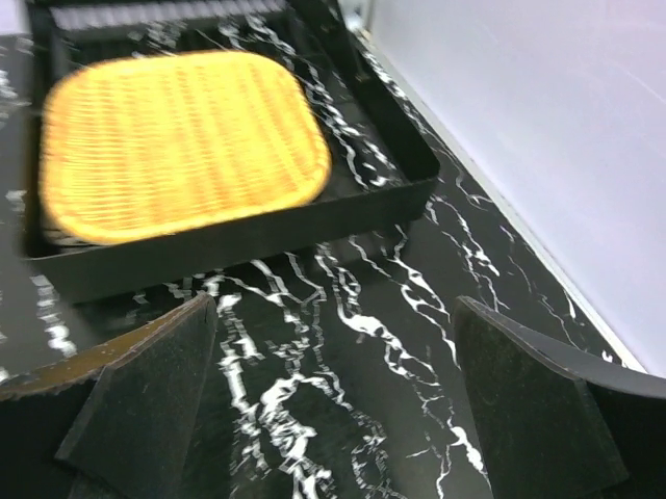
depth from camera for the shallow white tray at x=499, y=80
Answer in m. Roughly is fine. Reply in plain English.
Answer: This image doesn't seem to have a shallow white tray in it.
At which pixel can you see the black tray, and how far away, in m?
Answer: x=260, y=234, 0.28 metres
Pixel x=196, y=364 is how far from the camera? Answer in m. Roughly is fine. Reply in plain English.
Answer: The depth of pixel x=196, y=364 is 0.13 metres.
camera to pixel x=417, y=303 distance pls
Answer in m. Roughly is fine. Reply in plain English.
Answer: Seen from the camera, pixel x=417, y=303 lies at a depth of 0.32 metres.
